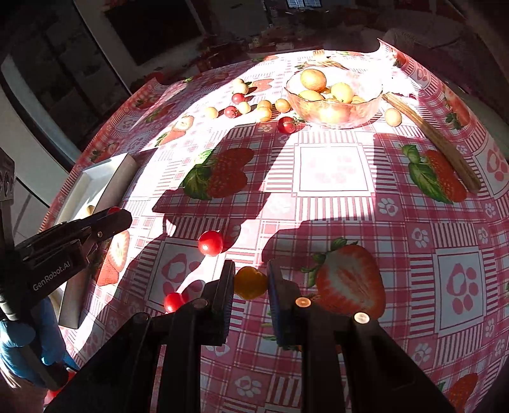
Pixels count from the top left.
The breadth of the yellow-orange tomato at (250, 283) is about 2 cm.
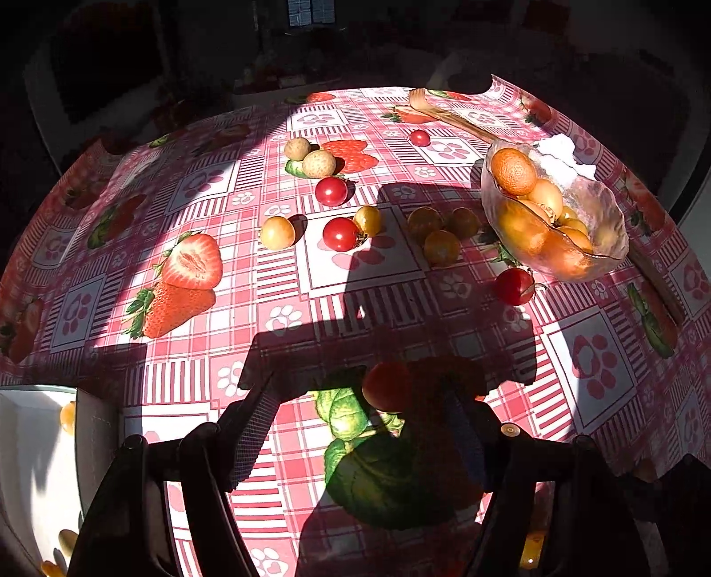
The breadth of the red tomato at (385, 386) is about 2 cm.
